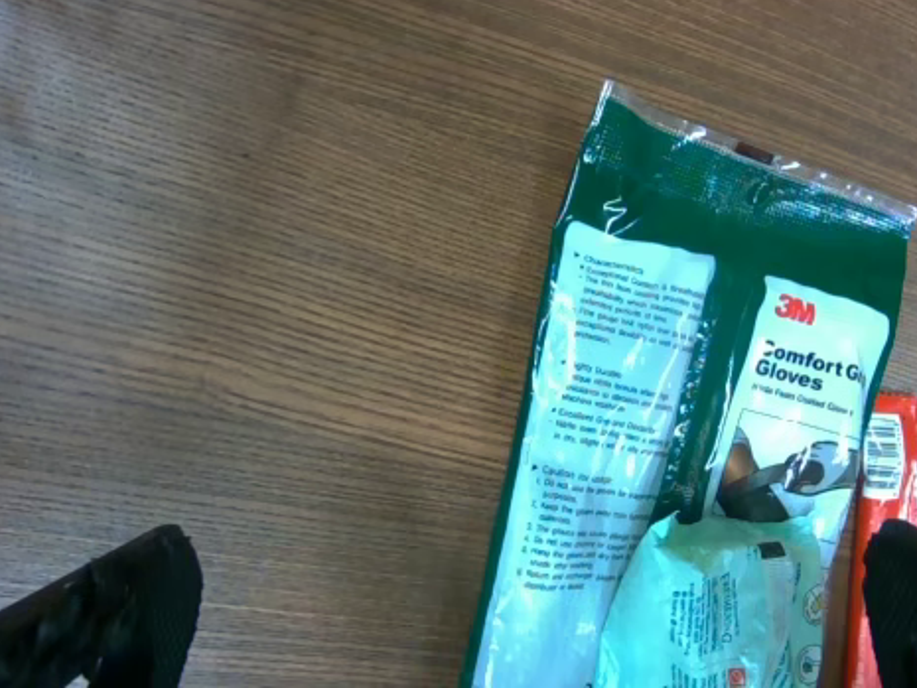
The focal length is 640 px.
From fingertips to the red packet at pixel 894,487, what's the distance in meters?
roughly 0.203 metres

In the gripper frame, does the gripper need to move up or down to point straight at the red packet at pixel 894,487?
down

